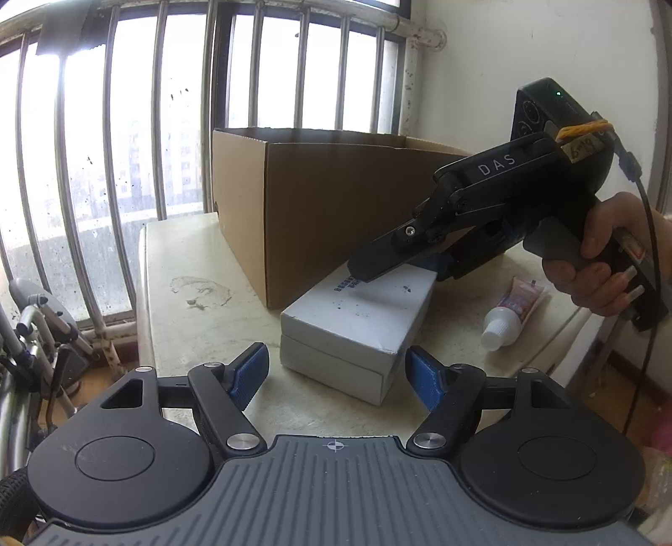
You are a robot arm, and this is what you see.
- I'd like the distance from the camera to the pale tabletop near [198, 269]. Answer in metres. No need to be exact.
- 0.27 m
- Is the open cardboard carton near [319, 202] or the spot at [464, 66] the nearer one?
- The open cardboard carton near [319, 202]
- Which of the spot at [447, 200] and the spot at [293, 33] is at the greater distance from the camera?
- The spot at [293, 33]
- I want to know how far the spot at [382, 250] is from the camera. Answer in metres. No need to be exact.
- 0.17 m
